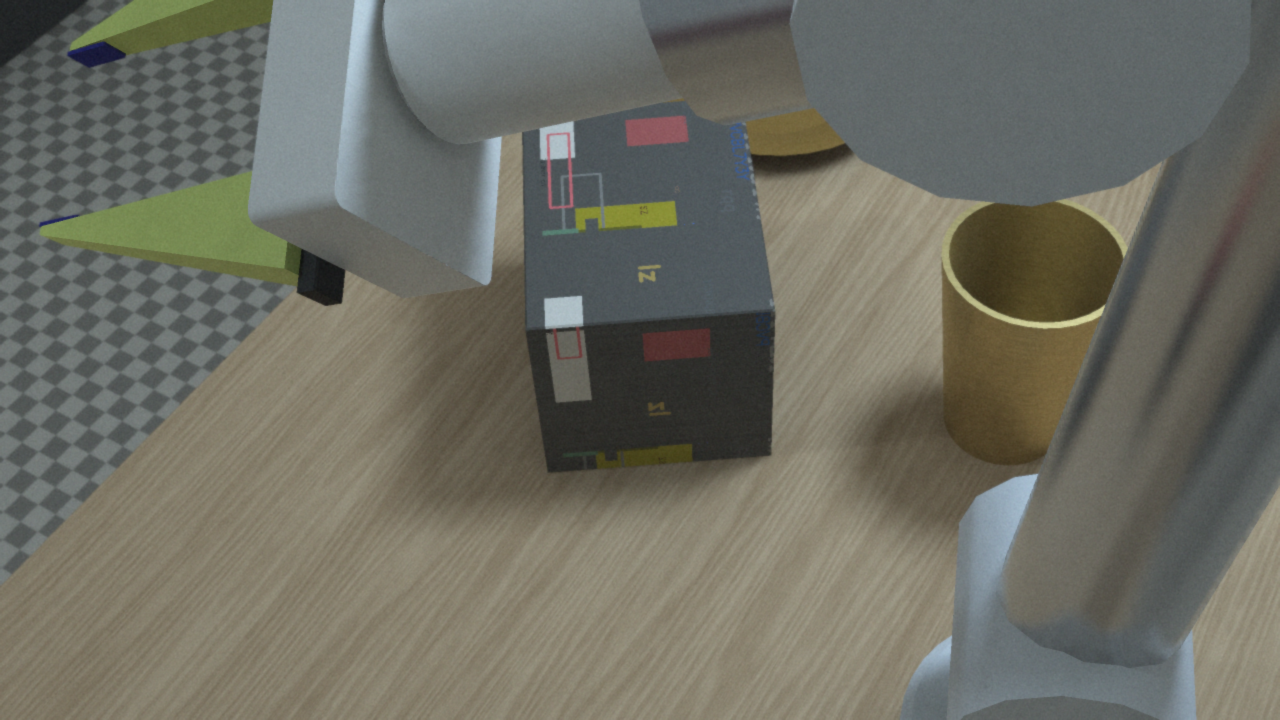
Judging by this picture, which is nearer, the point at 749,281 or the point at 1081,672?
the point at 1081,672

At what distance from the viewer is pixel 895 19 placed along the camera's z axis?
0.274m

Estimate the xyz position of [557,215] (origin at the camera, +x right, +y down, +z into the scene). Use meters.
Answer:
(-0.036, -0.063, 0.674)

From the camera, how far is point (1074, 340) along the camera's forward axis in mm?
621

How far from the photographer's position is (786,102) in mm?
320

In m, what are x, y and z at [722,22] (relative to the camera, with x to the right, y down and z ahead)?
(0.016, -0.066, 0.303)

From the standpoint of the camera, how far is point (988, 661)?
49.6cm

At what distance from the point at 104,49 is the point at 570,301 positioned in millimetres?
252

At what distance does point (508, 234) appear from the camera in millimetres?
809

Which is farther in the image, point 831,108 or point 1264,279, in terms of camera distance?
point 1264,279

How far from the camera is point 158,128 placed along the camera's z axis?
78.62 inches

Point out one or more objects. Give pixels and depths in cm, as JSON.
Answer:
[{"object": "box", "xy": [646, 290], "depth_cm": 64.3}]

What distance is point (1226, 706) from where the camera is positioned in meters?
0.619

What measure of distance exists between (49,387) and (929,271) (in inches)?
48.79

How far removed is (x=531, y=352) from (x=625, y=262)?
5.5 cm

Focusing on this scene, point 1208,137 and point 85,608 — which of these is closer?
point 1208,137

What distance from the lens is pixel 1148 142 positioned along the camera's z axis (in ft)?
0.934

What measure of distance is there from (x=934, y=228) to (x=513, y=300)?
0.219 m
